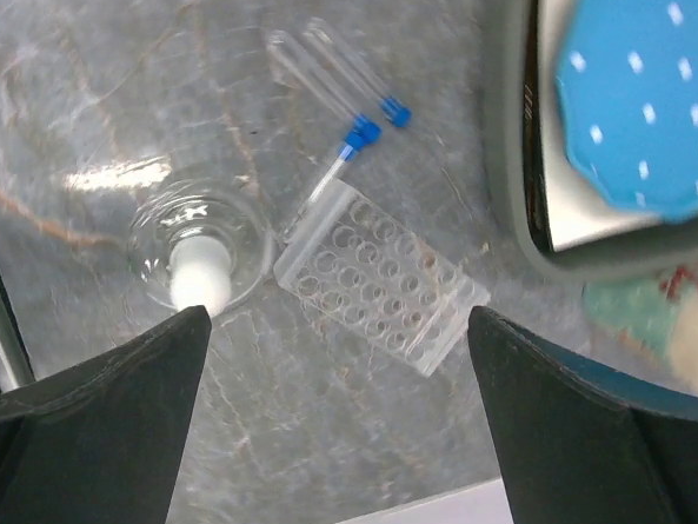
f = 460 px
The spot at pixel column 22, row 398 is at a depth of 3.2 inches.
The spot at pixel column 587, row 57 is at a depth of 10.8 inches.
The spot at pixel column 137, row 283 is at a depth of 11.5 inches.
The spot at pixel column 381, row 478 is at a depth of 15.6 inches.
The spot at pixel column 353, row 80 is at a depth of 11.4 inches.
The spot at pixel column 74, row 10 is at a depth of 9.5 inches.
